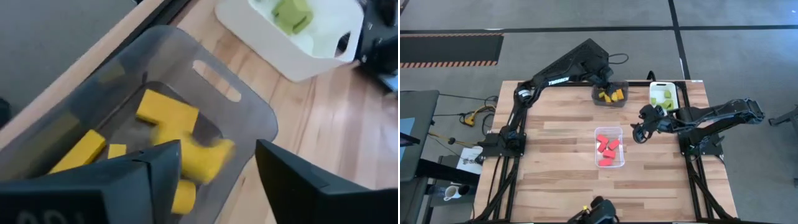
1. For this image, determine the depth of the spot at pixel (x=246, y=138). (Unit: cm)
25.9cm
2. From this vantage point, how far off is the blurred yellow block seen at (x=208, y=157), in cm?
18.3cm
3. depth check: the spot at pixel (x=30, y=24) vs the spot at pixel (x=236, y=157), which is farther
the spot at pixel (x=30, y=24)
4. In terms of distance to the camera, which is greater: the spot at pixel (x=369, y=88) or the spot at pixel (x=216, y=132)?
the spot at pixel (x=369, y=88)
5. Is the spot at pixel (x=144, y=12) out past 30cm from the camera? Reply YES or NO.
NO
6. Where along the depth axis is the spot at pixel (x=255, y=121), counting from the camera, in cm?
27.2cm
7. I need the actual distance from the blurred yellow block seen at (x=208, y=157) to the spot at pixel (x=144, y=12), not the on-screen one. (Unit: cm)
19.6cm
